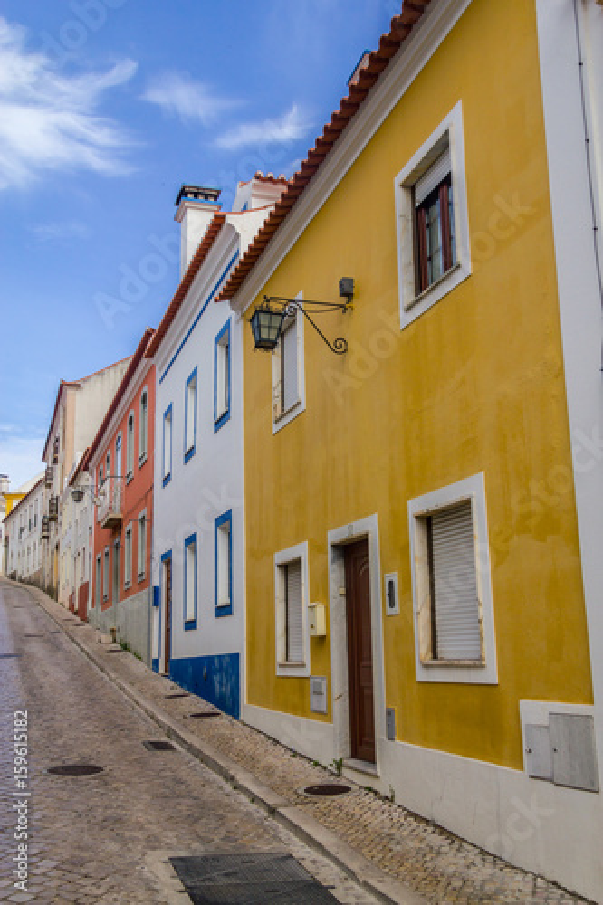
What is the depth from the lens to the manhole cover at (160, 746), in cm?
1080.1
